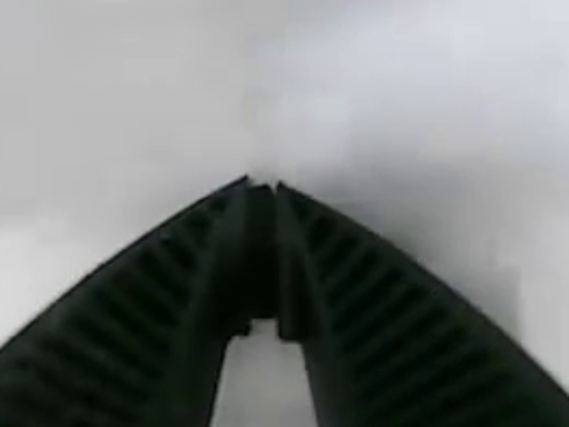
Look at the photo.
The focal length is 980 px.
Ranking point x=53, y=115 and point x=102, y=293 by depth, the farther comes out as point x=53, y=115.
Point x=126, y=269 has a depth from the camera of 11.6 cm.
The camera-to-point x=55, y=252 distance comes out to 14.8 cm.
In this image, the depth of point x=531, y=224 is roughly 14.0 cm.
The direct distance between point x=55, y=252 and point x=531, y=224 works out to 6.9 cm.
